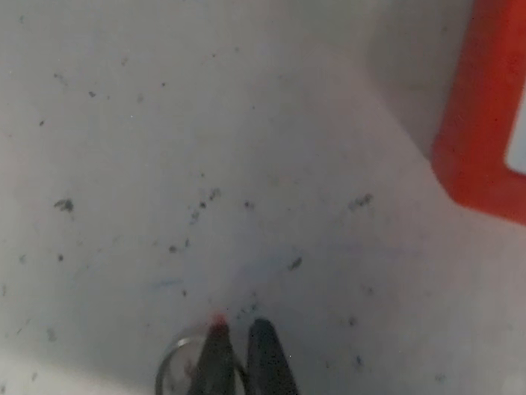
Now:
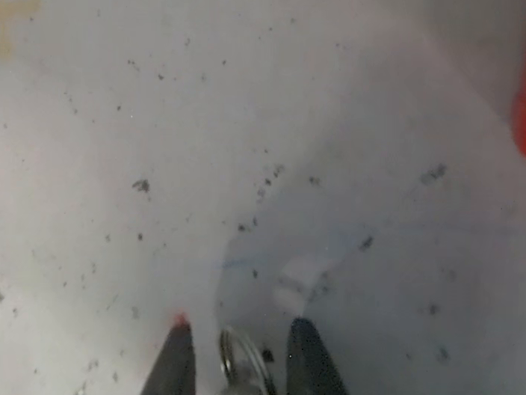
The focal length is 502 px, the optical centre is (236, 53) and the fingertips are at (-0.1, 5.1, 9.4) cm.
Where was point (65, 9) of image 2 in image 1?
out of view
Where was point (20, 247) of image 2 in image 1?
out of view
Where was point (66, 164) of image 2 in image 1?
out of view
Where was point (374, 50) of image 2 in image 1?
[315, 86]
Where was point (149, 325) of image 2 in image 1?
[68, 347]
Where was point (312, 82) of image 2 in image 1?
[253, 111]
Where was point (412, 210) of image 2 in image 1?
[339, 234]
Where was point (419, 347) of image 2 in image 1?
[337, 356]
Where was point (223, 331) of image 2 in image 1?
[173, 345]
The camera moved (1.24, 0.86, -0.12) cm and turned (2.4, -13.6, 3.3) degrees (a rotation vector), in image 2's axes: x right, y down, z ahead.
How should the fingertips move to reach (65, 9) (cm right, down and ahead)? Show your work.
Same point in image 1: out of view, so can't triangulate
Depth: about 12.1 cm
Right of the camera = (x - centre x) * depth / focal length = (65 - 236) * 12.1 / 502 = -4.1 cm
Down from the camera = (y - centre y) * depth / focal length = (9 - 53) * 12.1 / 502 = -1.1 cm
From the fingertips = (right, down, depth) - fingertips = (-4.1, -1.1, 12.1) - (-0.1, 5.1, 9.4) = (-4.0, -6.2, 2.7) cm
Between the fingers? no
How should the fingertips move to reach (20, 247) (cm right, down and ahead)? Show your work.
Same point in image 1: out of view, so can't triangulate
Depth: about 12.9 cm
Right of the camera: about -5.5 cm
Down from the camera: about 4.6 cm
From the fingertips = (right, down, depth) - fingertips = (-5.5, 4.6, 12.9) - (-0.1, 5.1, 9.4) = (-5.4, -0.5, 3.5) cm
Between the fingers? no
